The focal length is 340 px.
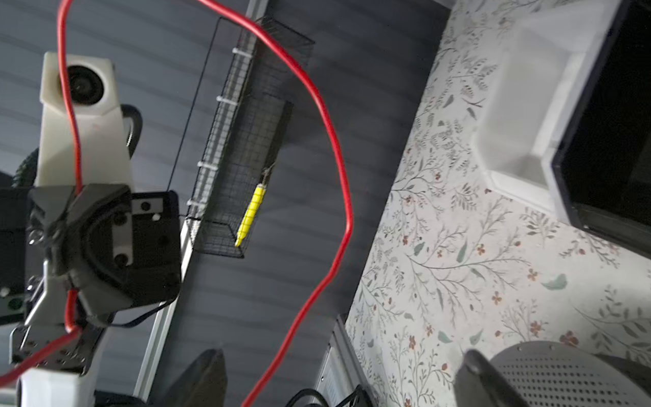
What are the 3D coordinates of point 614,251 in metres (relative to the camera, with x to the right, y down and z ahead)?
(0.252, 0.038, 0.291)

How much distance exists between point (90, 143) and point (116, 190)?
4.5 centimetres

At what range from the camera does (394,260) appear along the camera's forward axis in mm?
654

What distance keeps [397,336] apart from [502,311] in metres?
0.225

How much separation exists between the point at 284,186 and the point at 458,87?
0.392 meters

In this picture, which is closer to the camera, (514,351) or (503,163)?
(514,351)

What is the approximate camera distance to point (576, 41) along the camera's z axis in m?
0.336

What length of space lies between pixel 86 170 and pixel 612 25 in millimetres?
390

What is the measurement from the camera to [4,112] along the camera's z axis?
2.008 ft

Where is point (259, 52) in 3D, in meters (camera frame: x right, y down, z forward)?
(-0.130, -0.279, 0.663)

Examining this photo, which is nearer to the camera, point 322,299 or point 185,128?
point 185,128

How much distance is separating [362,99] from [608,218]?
53.9 centimetres

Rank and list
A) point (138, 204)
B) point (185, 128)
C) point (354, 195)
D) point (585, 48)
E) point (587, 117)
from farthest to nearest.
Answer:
point (354, 195), point (185, 128), point (585, 48), point (587, 117), point (138, 204)

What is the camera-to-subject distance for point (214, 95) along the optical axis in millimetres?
670

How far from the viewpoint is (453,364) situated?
446mm

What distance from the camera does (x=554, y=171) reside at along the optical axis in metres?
0.280

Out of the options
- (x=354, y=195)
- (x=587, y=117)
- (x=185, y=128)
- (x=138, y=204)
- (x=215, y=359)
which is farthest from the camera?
(x=354, y=195)

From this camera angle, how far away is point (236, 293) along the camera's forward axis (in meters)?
0.783

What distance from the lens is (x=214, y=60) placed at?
2.143 ft

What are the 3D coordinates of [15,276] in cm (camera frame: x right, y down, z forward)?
(-16.3, 3.5, 19.4)

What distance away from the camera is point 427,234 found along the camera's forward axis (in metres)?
0.569

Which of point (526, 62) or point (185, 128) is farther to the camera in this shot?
point (185, 128)

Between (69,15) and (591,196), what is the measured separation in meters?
0.796
